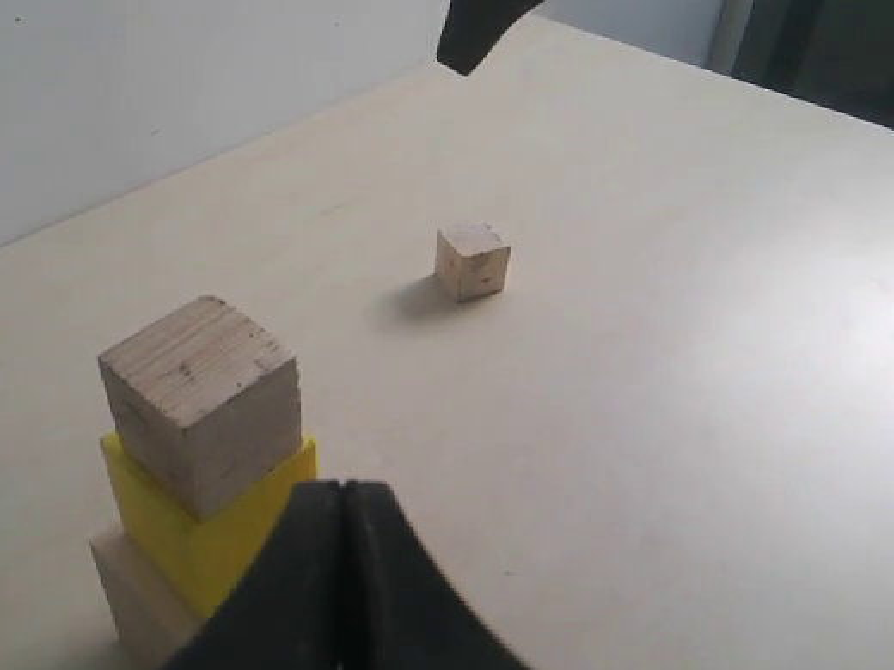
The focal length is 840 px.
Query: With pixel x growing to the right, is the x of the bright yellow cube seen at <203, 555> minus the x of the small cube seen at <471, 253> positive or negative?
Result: Negative
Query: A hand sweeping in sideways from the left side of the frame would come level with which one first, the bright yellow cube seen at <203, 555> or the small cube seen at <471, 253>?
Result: The bright yellow cube
